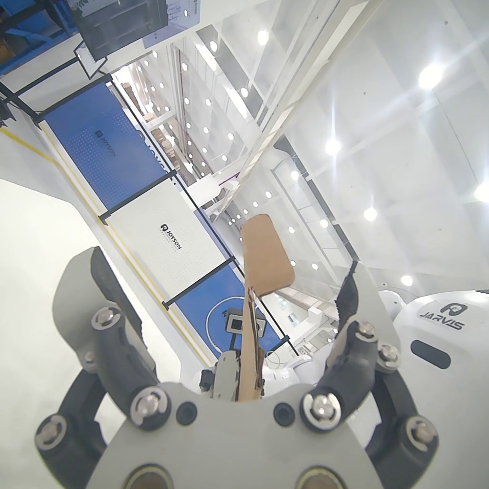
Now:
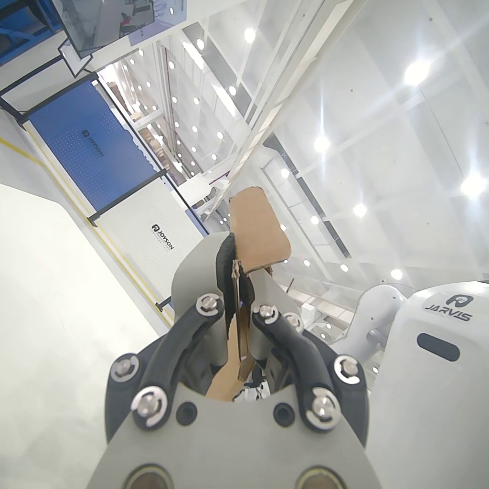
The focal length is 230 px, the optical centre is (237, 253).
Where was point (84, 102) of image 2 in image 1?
[98, 103]
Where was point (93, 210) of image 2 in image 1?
[104, 209]
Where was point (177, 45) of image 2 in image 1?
[191, 47]
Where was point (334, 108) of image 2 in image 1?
[345, 110]
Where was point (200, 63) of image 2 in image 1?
[213, 65]
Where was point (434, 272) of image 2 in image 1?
[445, 280]
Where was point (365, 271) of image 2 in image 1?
[374, 277]
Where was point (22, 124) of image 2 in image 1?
[38, 124]
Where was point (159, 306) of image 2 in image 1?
[166, 304]
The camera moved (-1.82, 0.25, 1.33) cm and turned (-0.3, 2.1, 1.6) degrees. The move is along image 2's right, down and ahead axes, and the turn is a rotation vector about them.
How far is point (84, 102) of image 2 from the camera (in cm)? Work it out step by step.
Match in image 1: (98, 103)
Lens distortion: too large to triangulate
Estimated depth ≈ 280.9 cm
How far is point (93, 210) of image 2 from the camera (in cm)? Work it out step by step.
Match in image 1: (104, 209)
Lens distortion: small
Corrected for the turn = (104, 209) rotated by (0.3, -2.1, -1.6) degrees = (91, 211)
Shift in x = 91 - 93 = -2 px, too small to triangulate
Estimated depth ≈ 294.2 cm
